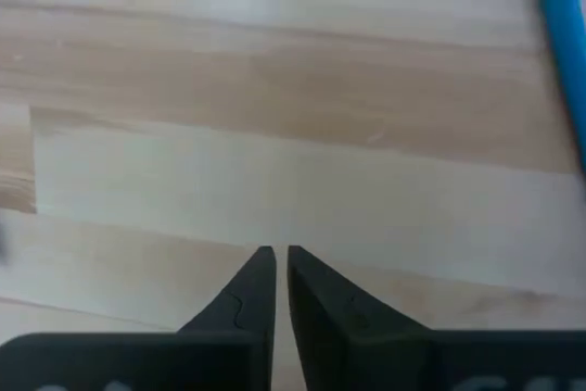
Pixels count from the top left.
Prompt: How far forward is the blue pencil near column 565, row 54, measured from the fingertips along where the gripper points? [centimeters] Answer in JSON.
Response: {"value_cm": 1.8}

